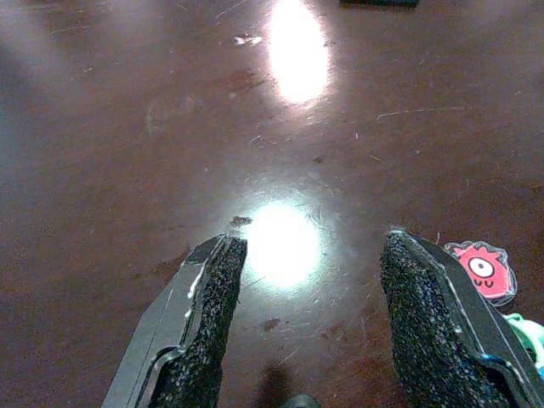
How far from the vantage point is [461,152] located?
198 millimetres

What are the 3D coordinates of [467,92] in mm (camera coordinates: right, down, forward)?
(124, -71, 221)

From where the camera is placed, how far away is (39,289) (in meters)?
0.180

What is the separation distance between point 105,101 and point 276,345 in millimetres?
239

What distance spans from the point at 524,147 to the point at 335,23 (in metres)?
0.182

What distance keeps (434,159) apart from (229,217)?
12.1 cm

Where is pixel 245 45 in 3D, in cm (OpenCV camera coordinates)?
(-2.5, -13.6, 29.8)

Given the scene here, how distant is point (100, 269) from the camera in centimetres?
18.3

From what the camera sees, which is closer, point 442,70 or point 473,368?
point 473,368

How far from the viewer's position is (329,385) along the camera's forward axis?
0.458ft

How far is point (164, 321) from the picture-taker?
0.228 feet

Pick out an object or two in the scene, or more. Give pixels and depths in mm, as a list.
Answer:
- pink charm (480, 270): 156 mm

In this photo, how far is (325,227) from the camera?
180mm

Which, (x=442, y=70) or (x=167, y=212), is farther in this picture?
(x=442, y=70)

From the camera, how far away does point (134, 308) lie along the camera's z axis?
0.167 metres

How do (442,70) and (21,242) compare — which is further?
(442,70)

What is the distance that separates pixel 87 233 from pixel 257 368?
0.124 m

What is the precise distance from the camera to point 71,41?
0.368m
